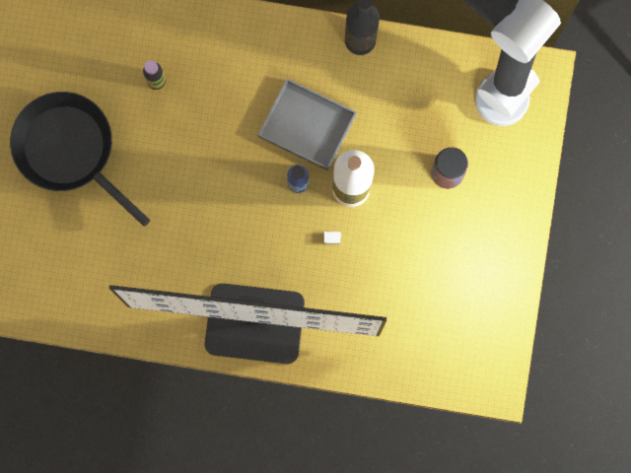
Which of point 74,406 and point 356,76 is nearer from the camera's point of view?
point 356,76

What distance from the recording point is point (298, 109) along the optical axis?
3.833 m

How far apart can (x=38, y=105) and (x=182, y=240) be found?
18.43 inches

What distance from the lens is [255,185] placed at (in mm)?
3808

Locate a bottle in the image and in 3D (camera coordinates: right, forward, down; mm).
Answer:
[352, 177], at (81, 3540, -129)

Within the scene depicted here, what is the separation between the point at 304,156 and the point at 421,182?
0.934ft

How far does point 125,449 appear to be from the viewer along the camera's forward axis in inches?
178.26

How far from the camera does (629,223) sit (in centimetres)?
463.3

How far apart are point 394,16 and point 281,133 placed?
2.562ft

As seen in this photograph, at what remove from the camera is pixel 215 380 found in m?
4.558

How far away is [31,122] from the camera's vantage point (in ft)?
12.539

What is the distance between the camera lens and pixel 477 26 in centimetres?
440.9

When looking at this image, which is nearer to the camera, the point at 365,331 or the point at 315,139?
the point at 365,331

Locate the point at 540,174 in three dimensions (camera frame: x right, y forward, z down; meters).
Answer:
(0.533, 3.815, -0.146)

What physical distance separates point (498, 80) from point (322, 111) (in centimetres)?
46.2

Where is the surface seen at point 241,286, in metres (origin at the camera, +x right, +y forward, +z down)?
(-0.174, 3.761, 0.116)

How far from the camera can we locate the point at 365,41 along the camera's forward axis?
12.282 ft

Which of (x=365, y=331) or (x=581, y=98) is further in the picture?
(x=581, y=98)
